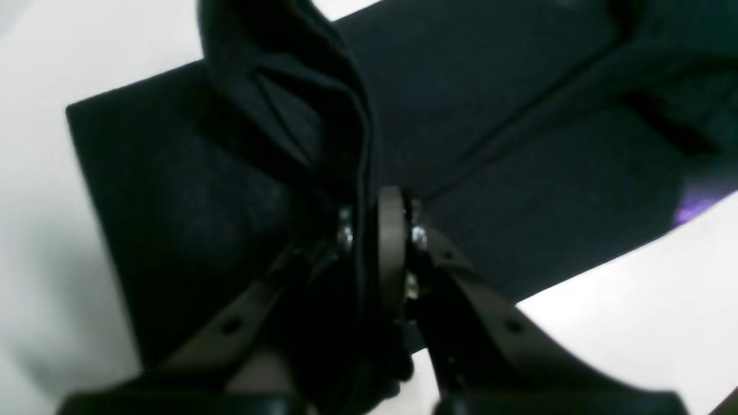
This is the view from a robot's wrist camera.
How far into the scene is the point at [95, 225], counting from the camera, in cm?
17.2
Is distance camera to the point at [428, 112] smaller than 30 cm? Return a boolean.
true
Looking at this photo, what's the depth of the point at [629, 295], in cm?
16.6
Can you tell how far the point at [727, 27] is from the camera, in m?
0.159
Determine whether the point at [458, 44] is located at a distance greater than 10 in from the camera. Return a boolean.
false
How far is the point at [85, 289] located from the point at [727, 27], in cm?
37.5
